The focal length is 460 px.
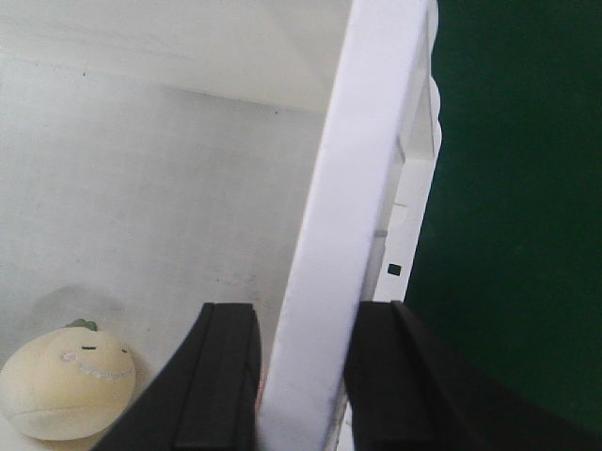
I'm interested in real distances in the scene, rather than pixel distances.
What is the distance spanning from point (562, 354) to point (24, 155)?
0.447m

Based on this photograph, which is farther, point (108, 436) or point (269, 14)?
point (269, 14)

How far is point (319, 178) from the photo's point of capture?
0.093 m

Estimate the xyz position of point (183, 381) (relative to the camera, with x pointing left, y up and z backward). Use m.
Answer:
(0.020, -0.030, -0.081)

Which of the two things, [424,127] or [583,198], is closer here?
[424,127]

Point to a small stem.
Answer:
(86,325)

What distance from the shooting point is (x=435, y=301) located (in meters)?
0.338

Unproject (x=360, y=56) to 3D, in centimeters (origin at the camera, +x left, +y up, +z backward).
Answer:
(-1.2, 3.1, -9.4)

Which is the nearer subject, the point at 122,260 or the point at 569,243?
the point at 569,243

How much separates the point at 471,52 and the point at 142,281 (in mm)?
310

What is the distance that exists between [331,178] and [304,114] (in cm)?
26.4

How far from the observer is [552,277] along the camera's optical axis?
326 mm

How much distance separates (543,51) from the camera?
1.149 feet

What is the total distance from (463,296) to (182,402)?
0.293 metres

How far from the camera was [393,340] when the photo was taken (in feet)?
0.319

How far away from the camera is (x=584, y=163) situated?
0.330 metres

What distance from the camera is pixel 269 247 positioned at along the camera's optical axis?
35.0 cm

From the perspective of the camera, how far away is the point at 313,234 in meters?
0.093
